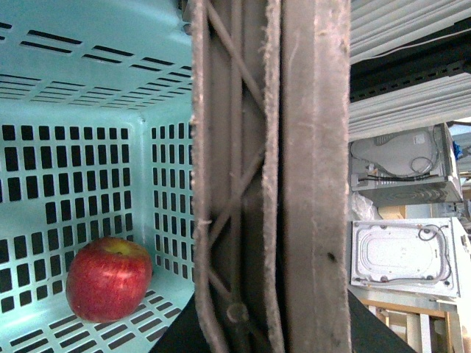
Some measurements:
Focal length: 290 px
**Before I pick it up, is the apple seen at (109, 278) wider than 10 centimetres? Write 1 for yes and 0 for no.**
0

